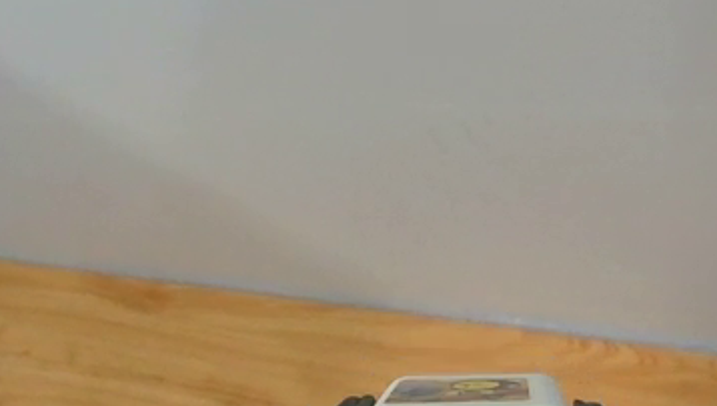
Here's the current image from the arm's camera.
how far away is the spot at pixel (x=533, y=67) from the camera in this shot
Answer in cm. In this image, the depth of the spot at pixel (x=533, y=67) is roughly 40.2cm.
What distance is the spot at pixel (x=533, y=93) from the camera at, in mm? The depth of the spot at pixel (x=533, y=93) is 415mm.
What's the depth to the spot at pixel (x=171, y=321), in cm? The spot at pixel (x=171, y=321) is at a depth of 81.0cm.
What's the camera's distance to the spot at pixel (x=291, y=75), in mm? From the viewpoint of this photo, the spot at pixel (x=291, y=75) is 487mm away.
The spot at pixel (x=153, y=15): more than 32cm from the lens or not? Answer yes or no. Yes
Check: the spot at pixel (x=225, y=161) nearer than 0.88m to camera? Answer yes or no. Yes
